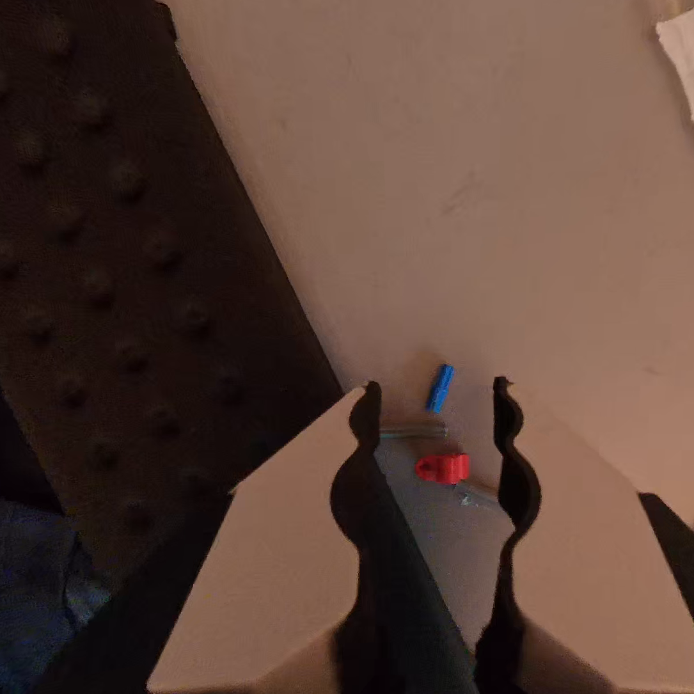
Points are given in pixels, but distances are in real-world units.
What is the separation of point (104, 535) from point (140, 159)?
113 mm

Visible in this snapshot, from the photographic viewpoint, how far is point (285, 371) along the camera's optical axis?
0.16 meters

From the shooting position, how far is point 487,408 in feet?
0.53

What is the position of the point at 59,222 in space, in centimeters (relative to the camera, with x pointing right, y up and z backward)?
(-8.1, 3.3, -17.8)

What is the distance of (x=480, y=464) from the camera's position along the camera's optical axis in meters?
0.16

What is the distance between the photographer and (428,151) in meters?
0.17

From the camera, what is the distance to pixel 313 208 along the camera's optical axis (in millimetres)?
183

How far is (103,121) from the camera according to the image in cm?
17.6

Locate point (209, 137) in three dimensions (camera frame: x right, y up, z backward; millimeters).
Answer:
(-39, 61, -182)

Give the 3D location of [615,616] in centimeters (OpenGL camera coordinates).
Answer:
(3.7, -3.7, -6.0)

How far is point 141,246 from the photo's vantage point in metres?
0.17

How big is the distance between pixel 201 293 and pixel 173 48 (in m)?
0.08

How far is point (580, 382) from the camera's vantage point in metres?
0.16

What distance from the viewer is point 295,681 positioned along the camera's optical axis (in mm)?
61
